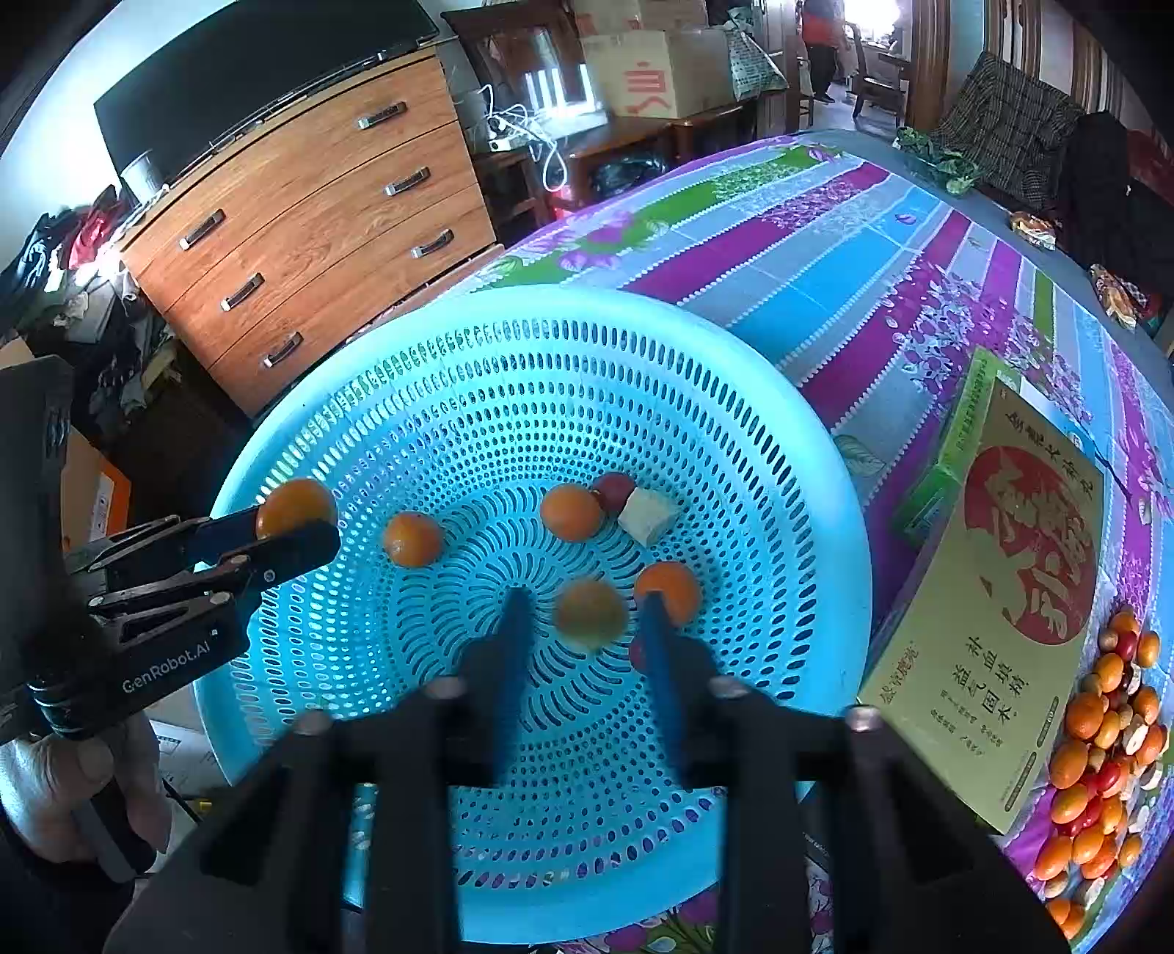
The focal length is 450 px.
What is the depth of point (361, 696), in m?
0.241
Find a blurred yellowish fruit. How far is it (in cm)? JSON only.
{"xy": [589, 613], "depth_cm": 20.8}
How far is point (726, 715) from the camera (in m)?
0.070
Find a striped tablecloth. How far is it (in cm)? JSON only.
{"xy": [844, 243], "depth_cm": 44.6}
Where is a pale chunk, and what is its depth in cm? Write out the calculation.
Location: (646, 516)
Edges: (632, 537), (664, 492)
Size in pixels = √((664 - 632)² + (537 - 492)²) = 55 px
Physical size ≈ 3.4 cm
Depth = focal length · physical size / size in pixels = 450 · 3.4 / 55 = 27.8 cm
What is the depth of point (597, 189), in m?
1.051
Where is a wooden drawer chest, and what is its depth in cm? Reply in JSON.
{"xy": [309, 221], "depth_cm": 69.2}
